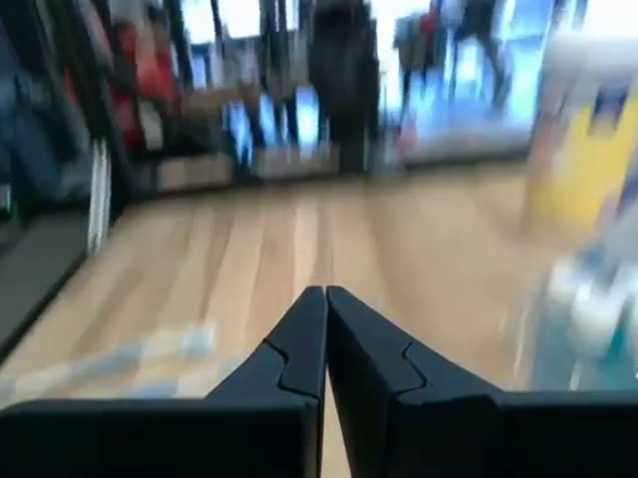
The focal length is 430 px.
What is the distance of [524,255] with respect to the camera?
458 mm

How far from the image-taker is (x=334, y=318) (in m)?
0.090

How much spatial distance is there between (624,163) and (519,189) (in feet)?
0.528

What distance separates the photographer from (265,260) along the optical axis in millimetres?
502

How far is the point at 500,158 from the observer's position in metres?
0.661

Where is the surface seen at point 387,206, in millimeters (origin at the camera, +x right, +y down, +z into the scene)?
(91, -44, 593)

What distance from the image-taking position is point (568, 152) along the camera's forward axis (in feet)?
1.444

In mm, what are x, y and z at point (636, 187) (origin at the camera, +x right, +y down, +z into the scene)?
(320, -52, 456)

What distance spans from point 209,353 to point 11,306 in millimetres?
274

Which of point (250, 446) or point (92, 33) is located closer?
point (250, 446)

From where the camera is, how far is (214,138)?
63.5cm

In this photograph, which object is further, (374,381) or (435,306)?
(435,306)

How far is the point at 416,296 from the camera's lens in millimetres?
419

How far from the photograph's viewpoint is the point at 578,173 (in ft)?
1.456

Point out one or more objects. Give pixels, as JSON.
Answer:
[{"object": "holder", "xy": [618, 312]}]

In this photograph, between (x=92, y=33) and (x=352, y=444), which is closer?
(x=352, y=444)

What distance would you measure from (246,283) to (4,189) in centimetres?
51.0

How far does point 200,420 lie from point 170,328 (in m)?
0.405
